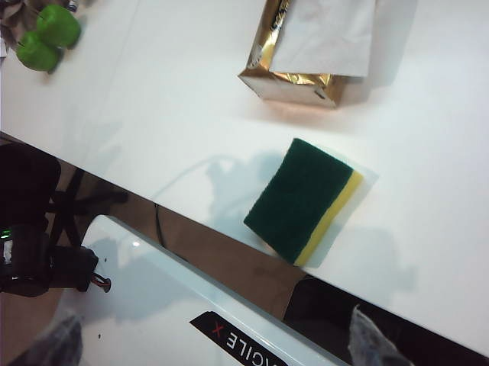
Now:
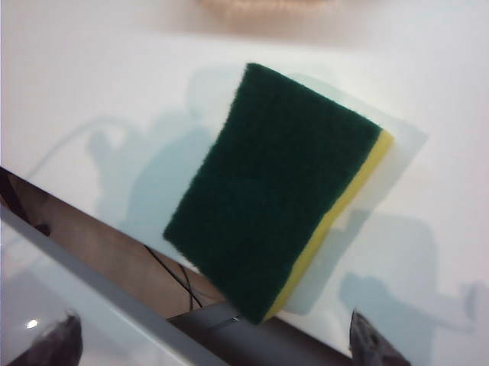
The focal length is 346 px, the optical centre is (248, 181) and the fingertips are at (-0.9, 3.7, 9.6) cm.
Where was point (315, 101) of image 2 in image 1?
[324, 156]
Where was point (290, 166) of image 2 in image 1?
[312, 186]
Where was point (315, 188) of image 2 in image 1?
[323, 196]
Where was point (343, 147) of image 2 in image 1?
[336, 177]
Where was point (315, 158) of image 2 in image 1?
[323, 182]
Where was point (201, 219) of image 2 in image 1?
[265, 212]
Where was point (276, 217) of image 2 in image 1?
[304, 210]
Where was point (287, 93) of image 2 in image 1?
[312, 152]
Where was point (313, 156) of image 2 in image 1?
[322, 181]
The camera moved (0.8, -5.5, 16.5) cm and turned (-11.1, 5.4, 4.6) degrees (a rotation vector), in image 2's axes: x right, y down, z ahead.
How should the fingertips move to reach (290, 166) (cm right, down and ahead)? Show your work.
Same point in image 1: (312, 186)
Lens distortion: small
Without the rotation = (312, 186) rotated by (11.1, -5.4, -4.6) degrees = (277, 115)
Parallax in y = 115 - 166 = -51 px
Pixels from centre = 115 - 181 = -66 px
Depth = (focal length × move down - pixels from centre × move ahead) / parallax = (346 × (-5.5) - (-66) × 16.5) / (-51) = (-1903 - (-1089)) / (-51) = -814 / (-51) = 16.0 cm
Right of the camera = (x - centre x) × depth / focal length = (290 - 248) × 16.0 / 346 = 1.9 cm
Down from the camera = (y - centre y) × depth / focal length = (166 - 181) × 16.0 / 346 = -0.7 cm
Offset = (right, down, depth) - fingertips = (1.9, -0.7, 16.0) - (-0.9, 3.7, 9.6) = (2.8, -4.4, 6.4) cm
Between the fingers? no
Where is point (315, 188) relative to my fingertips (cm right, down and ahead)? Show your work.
Same point in image 1: (323, 196)
Lens distortion: small
Without the rotation = (323, 196) rotated by (11.1, -5.4, -4.6) degrees = (288, 124)
Parallax in y = 124 - 188 = -64 px
Pixels from centre = 124 - 181 = -57 px
Depth = (focal length × move down - pixels from centre × move ahead) / parallax = (346 × (-5.5) - (-57) × 16.5) / (-64) = (-1903 - (-940.5)) / (-64) = -962.5 / (-64) = 15.0 cm
Right of the camera = (x - centre x) × depth / focal length = (315 - 248) × 15.0 / 346 = 2.9 cm
Down from the camera = (y - centre y) × depth / focal length = (188 - 181) × 15.0 / 346 = 0.3 cm
Offset = (right, down, depth) - fingertips = (2.9, 0.3, 15.0) - (-0.9, 3.7, 9.6) = (3.8, -3.4, 5.4) cm
Between the fingers? no
